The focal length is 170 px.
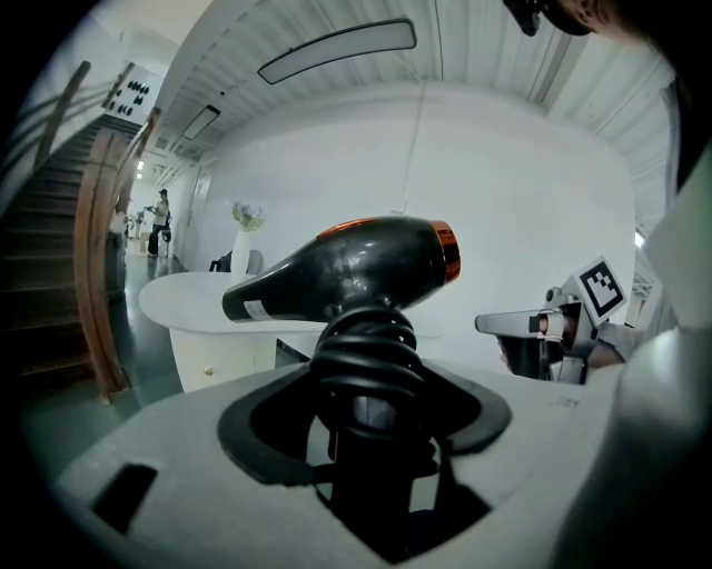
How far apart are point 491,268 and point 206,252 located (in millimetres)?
3170

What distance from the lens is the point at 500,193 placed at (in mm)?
745

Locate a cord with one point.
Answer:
(362,350)

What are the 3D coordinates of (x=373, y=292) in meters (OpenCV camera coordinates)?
(0.010, 0.007, 0.117)

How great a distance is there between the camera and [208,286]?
493mm

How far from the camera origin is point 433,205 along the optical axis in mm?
904

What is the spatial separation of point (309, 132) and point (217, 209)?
164.8 cm

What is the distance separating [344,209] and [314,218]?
25.8 cm

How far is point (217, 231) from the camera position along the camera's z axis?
178.6 cm

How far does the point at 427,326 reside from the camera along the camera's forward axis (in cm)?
92.7

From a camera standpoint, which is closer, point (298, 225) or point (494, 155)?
point (494, 155)

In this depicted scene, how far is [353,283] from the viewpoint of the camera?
11.8cm

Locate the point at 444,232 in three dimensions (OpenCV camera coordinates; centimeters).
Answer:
(6.7, -3.9, 12.0)

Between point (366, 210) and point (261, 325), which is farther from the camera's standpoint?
point (366, 210)

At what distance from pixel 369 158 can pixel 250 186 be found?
4.500 feet

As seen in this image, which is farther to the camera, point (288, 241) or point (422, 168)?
point (288, 241)

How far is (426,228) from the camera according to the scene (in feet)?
0.395

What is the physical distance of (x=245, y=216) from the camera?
22.85 inches
